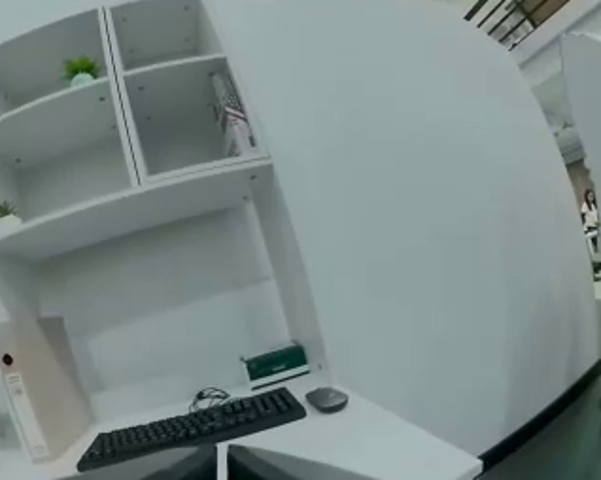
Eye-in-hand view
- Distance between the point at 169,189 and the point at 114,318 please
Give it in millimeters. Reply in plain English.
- Roughly 427 mm.
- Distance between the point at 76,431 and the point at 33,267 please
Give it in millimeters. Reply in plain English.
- Roughly 492 mm.
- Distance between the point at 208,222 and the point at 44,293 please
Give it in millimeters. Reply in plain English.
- Roughly 556 mm.
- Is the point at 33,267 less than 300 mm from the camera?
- no
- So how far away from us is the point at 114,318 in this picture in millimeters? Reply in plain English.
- It's about 678 mm away.
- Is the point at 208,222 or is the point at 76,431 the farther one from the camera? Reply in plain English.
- The farther one is the point at 208,222.
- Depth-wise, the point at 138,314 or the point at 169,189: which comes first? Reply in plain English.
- The closer one is the point at 169,189.
